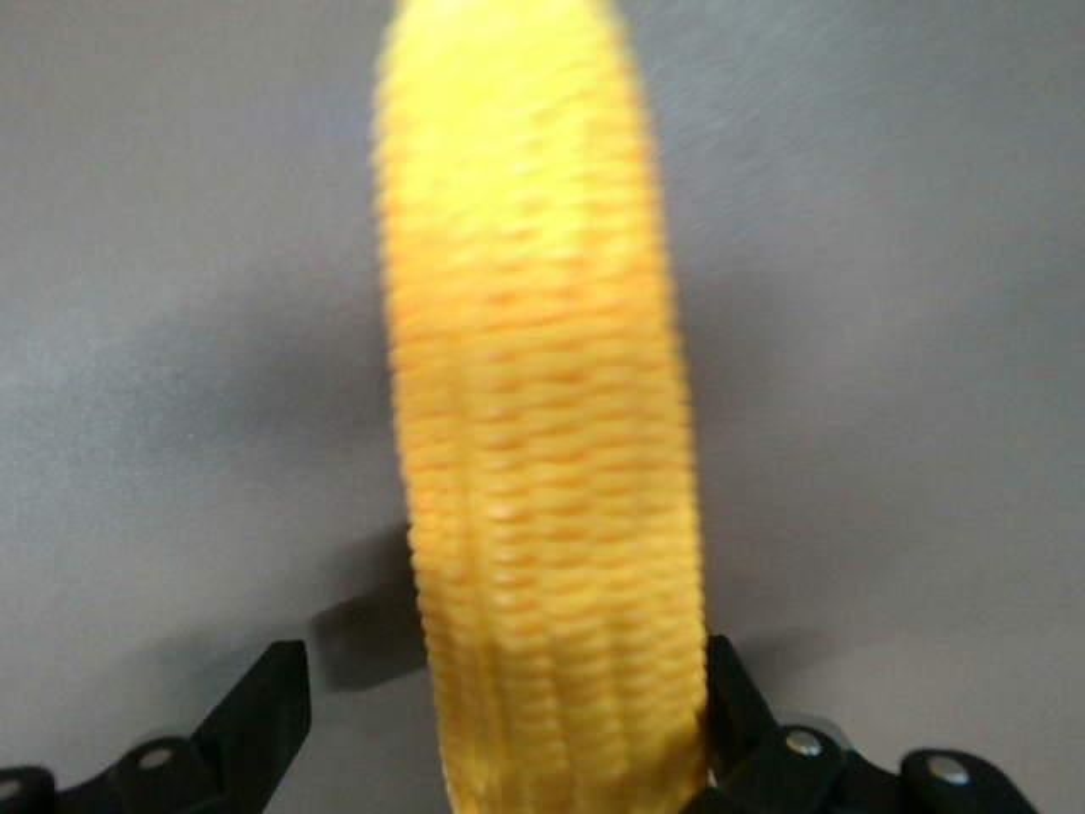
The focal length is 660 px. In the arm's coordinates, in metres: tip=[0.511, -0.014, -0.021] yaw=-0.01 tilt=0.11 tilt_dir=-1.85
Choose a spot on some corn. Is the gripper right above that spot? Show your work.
Corn: pixel (539, 377)
Where the gripper would land: (503, 648)
Offset right in the picture ≈ 0.011 m
Offset up in the picture ≈ 0.076 m
Picture right, in the arm's axes = (cos(yaw), sin(yaw)) = (cos(-0.01), sin(-0.01)) = (1.000, -0.010)
Picture up, in the arm's axes = (-sin(yaw), cos(yaw)) = (0.010, 1.000)
Move = offset right × picture right + offset up × picture up = 0.011 × (1.000, -0.010) + 0.076 × (0.010, 1.000) = (0.012, 0.076) m
Target = tip + move = (0.511, -0.014) + (0.012, 0.076) = (0.523, 0.062) m
Length of the move = √(0.012² + 0.076²) = 0.077 m
Lined up (within 0.02 m)? 0.077 ≥ 0.02, so no
